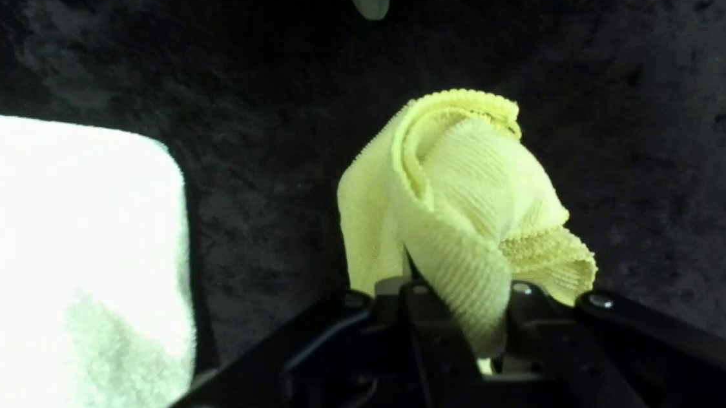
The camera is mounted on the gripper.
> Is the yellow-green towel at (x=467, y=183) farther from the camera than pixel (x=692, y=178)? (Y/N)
N
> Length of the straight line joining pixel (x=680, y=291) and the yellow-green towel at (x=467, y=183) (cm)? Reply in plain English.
Looks like 16.7cm.
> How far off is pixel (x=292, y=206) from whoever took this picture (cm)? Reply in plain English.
23.2cm.
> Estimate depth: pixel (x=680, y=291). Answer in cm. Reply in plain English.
Maybe 24.0cm.
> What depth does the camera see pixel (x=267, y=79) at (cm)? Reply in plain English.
Somewhere near 23.2cm.
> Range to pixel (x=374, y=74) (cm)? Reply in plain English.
About 23.4cm.
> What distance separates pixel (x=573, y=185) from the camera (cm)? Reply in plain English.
I'd estimate 23.8cm.
